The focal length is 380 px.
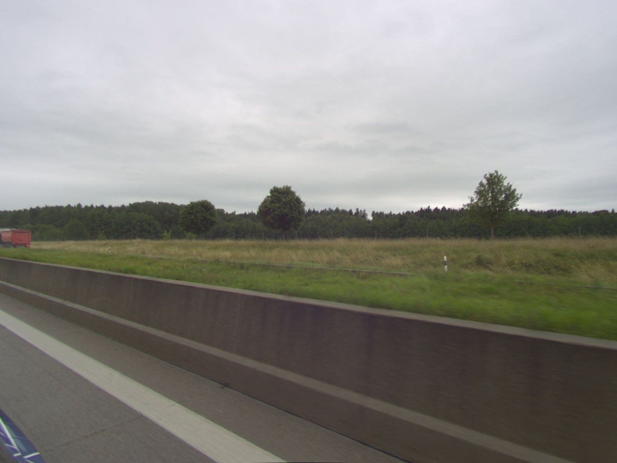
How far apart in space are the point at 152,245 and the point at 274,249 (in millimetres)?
26138

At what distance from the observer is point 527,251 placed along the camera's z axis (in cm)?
2465

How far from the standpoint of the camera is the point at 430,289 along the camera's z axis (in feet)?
15.0

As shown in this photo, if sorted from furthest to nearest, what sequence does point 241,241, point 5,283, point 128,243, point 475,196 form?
point 128,243 → point 241,241 → point 475,196 → point 5,283

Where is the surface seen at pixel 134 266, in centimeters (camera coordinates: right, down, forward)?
(-396, 77, 870)

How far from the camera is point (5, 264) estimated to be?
10362mm

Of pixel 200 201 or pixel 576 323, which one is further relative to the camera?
pixel 200 201

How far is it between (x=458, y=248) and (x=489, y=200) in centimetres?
1248

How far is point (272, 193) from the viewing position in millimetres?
53076

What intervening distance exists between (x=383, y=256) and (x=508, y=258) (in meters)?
8.62

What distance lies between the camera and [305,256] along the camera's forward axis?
34.5 meters

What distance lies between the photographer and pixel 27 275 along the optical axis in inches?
349

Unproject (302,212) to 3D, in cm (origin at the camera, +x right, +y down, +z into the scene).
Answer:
(-85, -248, 5296)

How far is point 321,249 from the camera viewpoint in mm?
36090

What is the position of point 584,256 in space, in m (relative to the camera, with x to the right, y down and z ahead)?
(16.08, 1.38, 22.52)

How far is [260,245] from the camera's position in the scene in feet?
138

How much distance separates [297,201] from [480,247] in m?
29.3

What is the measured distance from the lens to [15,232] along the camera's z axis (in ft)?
194

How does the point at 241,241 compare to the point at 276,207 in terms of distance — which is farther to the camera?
the point at 276,207

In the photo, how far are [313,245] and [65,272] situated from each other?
30327 millimetres

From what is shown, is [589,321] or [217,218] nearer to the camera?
[589,321]

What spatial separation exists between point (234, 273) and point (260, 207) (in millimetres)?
45331

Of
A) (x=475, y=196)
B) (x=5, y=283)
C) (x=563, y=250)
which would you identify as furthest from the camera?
(x=475, y=196)
